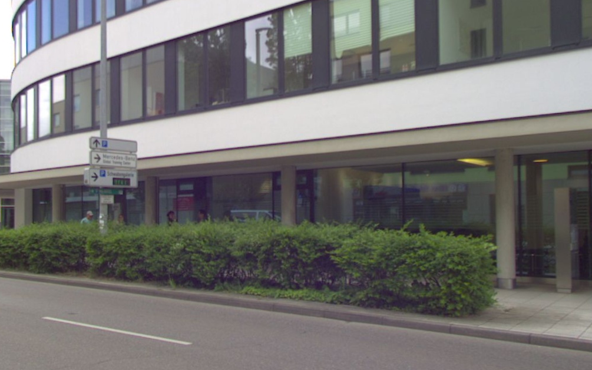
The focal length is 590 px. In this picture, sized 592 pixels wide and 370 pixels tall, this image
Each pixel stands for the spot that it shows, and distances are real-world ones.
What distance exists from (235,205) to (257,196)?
2315mm

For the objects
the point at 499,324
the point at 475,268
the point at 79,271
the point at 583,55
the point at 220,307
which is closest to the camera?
the point at 475,268

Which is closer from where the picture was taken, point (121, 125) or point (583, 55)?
point (583, 55)

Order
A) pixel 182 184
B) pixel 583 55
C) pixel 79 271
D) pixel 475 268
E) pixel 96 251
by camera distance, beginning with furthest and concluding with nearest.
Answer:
pixel 182 184 > pixel 79 271 > pixel 96 251 > pixel 583 55 > pixel 475 268

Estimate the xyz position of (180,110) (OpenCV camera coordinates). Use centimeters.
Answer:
(-367, -230, 1838)

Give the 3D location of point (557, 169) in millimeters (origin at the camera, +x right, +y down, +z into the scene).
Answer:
(6608, -379, 16461)

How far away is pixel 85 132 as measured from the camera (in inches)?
847

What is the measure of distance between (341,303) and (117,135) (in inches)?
441

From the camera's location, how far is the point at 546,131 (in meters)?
10.8

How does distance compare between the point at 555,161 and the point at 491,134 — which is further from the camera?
the point at 555,161

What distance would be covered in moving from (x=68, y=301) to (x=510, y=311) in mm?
8829

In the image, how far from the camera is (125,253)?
13.1 metres

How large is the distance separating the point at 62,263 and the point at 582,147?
475 inches

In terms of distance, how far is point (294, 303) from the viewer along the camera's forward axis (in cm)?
1089

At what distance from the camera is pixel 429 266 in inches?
369

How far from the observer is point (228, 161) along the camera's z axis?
14.5 metres

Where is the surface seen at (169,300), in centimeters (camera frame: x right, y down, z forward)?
(-261, 234, 1192)

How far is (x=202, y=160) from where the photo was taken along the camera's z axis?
1492cm

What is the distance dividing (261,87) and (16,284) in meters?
8.77

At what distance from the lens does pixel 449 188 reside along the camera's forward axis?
3958 centimetres

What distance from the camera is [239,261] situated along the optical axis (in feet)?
38.5

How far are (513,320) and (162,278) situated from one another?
6.77m

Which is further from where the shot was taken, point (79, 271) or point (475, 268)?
point (79, 271)
